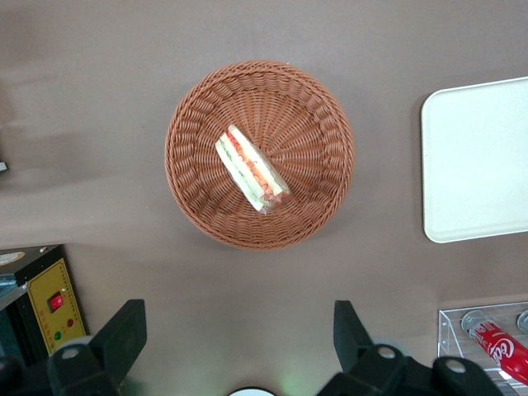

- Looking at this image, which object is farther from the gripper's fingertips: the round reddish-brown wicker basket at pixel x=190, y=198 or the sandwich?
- The round reddish-brown wicker basket.
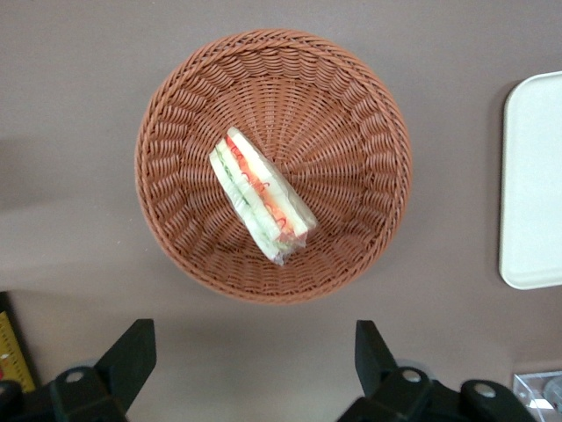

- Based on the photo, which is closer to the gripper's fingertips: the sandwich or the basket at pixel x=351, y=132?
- The sandwich.
